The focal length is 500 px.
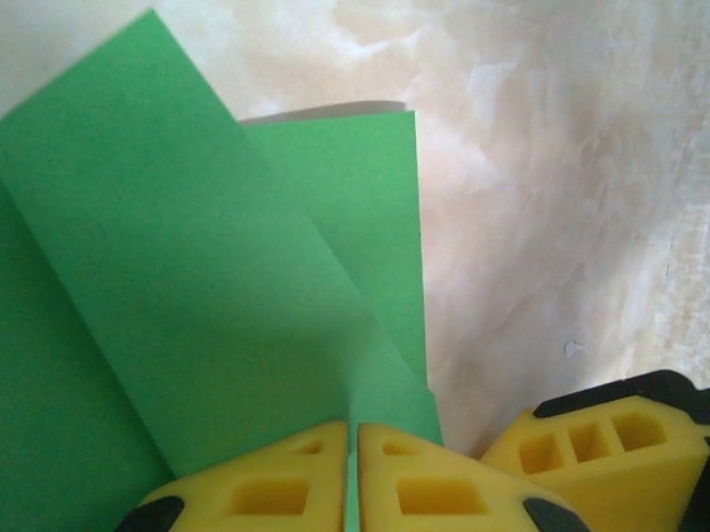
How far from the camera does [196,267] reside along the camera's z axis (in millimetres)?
68

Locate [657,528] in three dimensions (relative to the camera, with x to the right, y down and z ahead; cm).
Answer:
(7.6, 6.6, 12.4)

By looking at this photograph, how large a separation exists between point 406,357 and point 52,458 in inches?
2.69

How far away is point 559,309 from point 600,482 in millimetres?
61

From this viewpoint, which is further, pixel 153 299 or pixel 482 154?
pixel 482 154

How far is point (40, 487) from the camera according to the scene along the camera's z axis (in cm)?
6.0

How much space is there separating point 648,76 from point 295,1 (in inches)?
6.77

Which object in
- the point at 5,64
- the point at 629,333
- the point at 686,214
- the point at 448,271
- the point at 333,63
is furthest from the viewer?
the point at 686,214

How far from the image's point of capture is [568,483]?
11.7 cm

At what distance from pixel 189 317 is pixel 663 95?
22.1cm

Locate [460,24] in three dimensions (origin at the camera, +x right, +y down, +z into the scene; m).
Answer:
(0.023, -0.051, 0.105)

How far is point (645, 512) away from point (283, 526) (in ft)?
0.344

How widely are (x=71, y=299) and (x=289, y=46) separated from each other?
48 millimetres

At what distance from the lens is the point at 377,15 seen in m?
0.088

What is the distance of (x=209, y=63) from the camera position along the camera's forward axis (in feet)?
0.223

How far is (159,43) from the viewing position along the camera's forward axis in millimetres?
60

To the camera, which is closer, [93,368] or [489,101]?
[93,368]

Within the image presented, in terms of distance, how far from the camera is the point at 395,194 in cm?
9.7

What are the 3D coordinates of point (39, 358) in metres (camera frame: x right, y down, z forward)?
(-0.038, 0.011, 0.059)

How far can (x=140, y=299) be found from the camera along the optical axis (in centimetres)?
6.4

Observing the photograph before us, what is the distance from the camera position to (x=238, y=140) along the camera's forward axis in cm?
6.9

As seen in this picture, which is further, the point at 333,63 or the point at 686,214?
the point at 686,214

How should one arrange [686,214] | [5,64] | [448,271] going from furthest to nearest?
[686,214] → [448,271] → [5,64]
